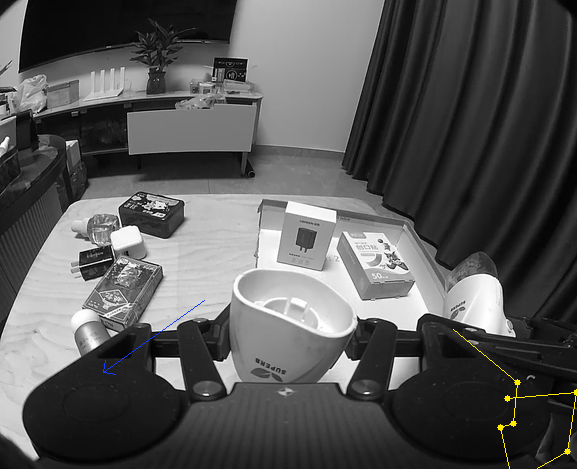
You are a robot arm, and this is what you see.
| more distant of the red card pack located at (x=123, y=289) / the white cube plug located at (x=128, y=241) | The white cube plug. |
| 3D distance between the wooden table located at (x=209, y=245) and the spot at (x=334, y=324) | 10.6 in. |
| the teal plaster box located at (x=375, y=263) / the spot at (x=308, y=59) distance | 63.3 in. |
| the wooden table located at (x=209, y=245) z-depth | 13.8 in. |
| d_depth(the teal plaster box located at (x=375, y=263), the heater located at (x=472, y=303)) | 7.1 in. |
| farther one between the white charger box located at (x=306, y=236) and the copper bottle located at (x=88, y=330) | The white charger box. |
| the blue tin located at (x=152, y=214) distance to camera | 13.0 in. |
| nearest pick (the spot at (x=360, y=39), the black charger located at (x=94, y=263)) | The black charger located at (x=94, y=263). |
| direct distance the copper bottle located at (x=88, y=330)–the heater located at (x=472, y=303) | 11.9 in. |
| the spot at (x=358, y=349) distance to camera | 3.9 in. |
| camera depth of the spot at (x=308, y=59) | 54.8 in. |
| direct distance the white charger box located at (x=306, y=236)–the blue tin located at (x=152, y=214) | 8.2 in. |
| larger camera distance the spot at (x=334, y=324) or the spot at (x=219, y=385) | The spot at (x=334, y=324). |
